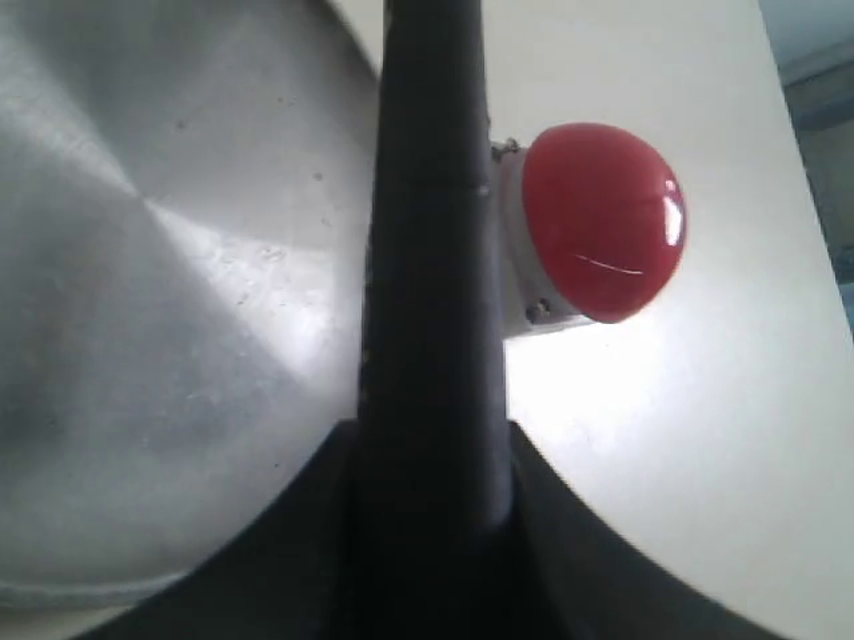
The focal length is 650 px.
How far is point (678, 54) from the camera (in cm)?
56.2
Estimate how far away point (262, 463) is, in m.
0.195
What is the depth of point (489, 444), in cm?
9.0
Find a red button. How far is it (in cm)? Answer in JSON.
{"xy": [603, 200], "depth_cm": 26.4}
